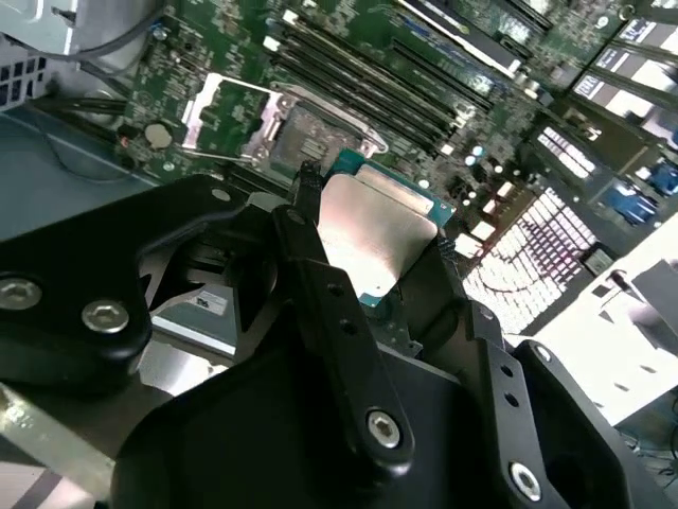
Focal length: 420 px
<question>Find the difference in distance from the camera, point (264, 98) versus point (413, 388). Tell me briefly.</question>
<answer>Point (264, 98) is farther from the camera than point (413, 388) by 9.1 inches.</answer>
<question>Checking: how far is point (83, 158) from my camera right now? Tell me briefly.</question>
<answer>Point (83, 158) is at a depth of 13.0 inches.</answer>
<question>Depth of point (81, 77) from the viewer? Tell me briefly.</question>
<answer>The depth of point (81, 77) is 12.9 inches.</answer>
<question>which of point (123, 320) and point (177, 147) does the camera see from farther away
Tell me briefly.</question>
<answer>Of point (123, 320) and point (177, 147), the more distant from the viewpoint is point (177, 147).</answer>
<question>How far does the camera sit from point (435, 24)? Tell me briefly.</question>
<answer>Relative to the camera, point (435, 24) sits at a depth of 9.7 inches.</answer>
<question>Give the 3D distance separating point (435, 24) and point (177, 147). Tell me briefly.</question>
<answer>The 3D distance between point (435, 24) and point (177, 147) comes to 8.5 inches.</answer>
